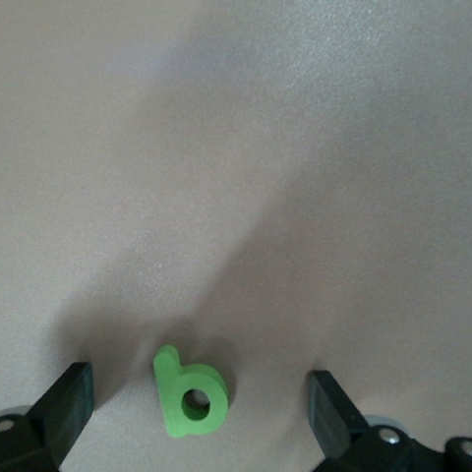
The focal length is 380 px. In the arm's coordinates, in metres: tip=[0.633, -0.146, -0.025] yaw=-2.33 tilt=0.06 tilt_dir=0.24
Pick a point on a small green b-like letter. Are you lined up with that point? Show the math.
Small green b-like letter: pixel (189, 390)
Going straight down, the gripper lands at: (202, 384)
Offset right in the picture ≈ -0.003 m
Offset up in the picture ≈ 0.006 m
Picture right, in the arm's axes = (cos(yaw), sin(yaw)) = (cos(-2.33), sin(-2.33)) = (-0.688, -0.725)
Picture up, in the arm's axes = (-sin(yaw), cos(yaw)) = (0.725, -0.688)
Move = offset right × picture right + offset up × picture up = -0.003 × (-0.688, -0.725) + 0.006 × (0.725, -0.688) = (0.006, -0.002) m
Target = tip + move = (0.633, -0.146) + (0.006, -0.002) = (0.639, -0.148) m
Length of the move = √(0.006² + (-0.002)²) = 0.006 m
Lined up (within 0.02 m)? 0.006 < 0.02, so yes
